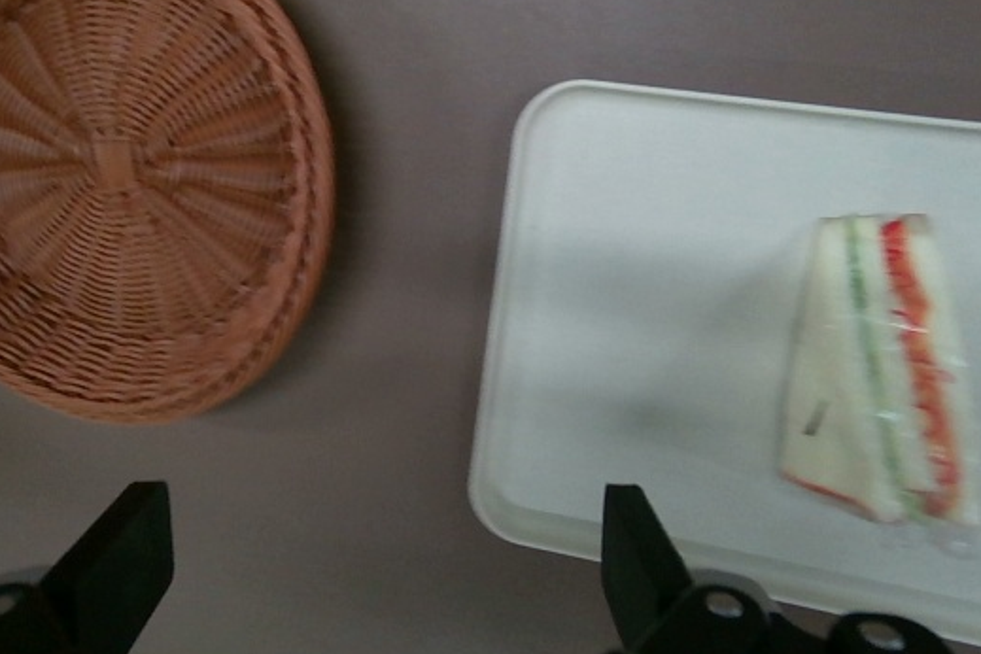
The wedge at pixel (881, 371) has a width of 3.4 inches.
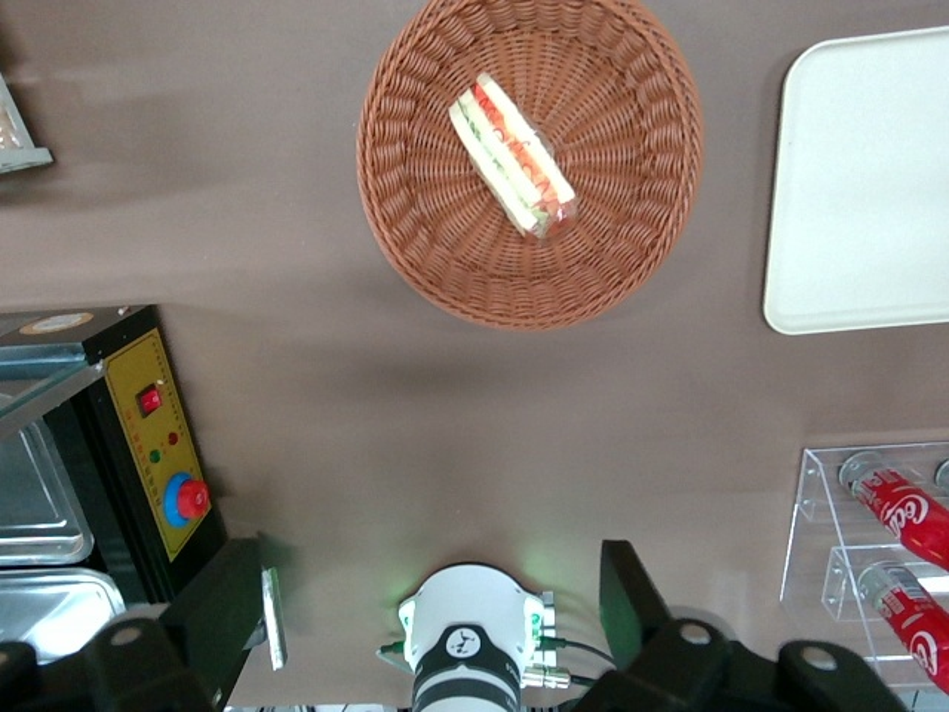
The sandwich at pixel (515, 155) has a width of 2.1 inches.
